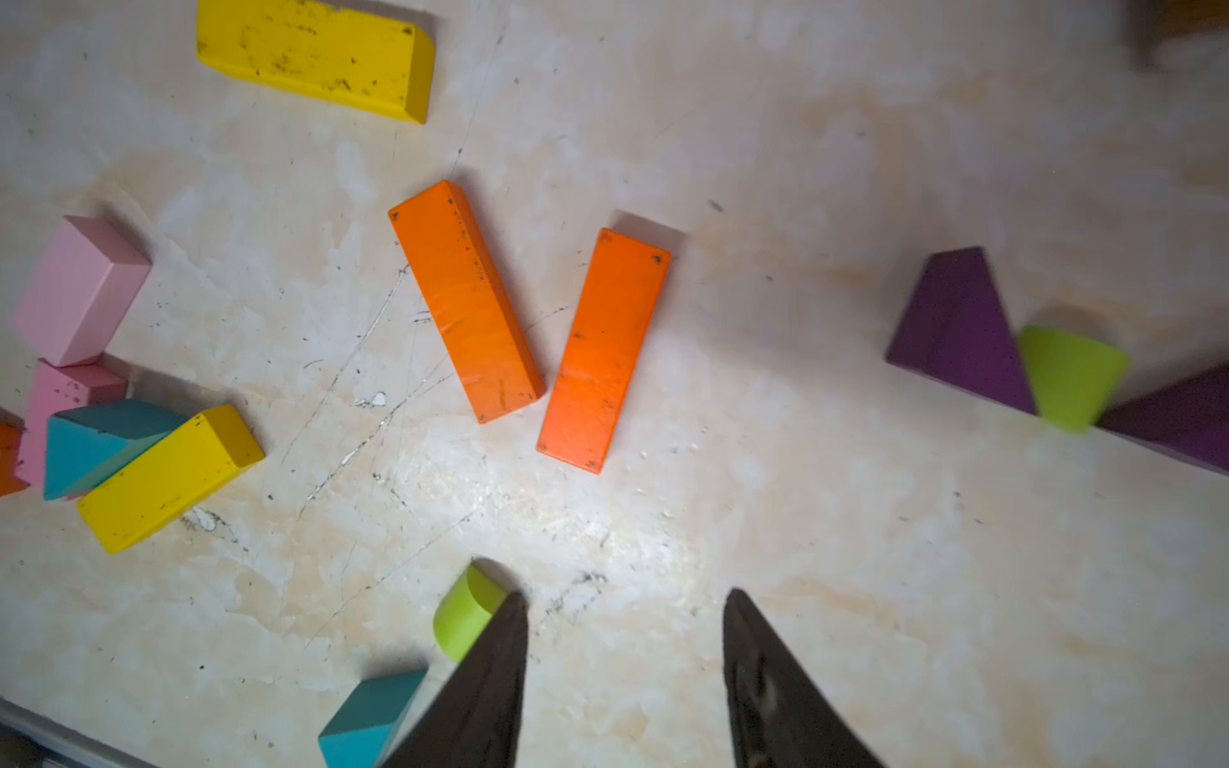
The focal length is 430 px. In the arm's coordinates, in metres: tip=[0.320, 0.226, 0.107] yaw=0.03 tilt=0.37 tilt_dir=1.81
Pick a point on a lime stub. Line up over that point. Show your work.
Lime stub: pixel (1072, 377)
Where the gripper would land: (635, 476)
Error right in the picture ≈ 0.161 m
Error up in the picture ≈ 0.047 m
Picture right, in the arm's axes = (cos(yaw), sin(yaw)) = (cos(0.03), sin(0.03)) = (1.000, 0.030)
Picture up, in the arm's axes = (-sin(yaw), cos(yaw)) = (-0.030, 1.000)
Move = error right × picture right + error up × picture up = 0.161 × (1.000, 0.030) + 0.047 × (-0.030, 1.000) = (0.160, 0.052) m
Target = tip + move = (0.320, 0.226) + (0.160, 0.052) = (0.480, 0.278) m
Distance to move = √(0.160² + 0.052²) = 0.168 m
Lined up before moving (within 0.02 m)? 0.168 ≥ 0.02, so no
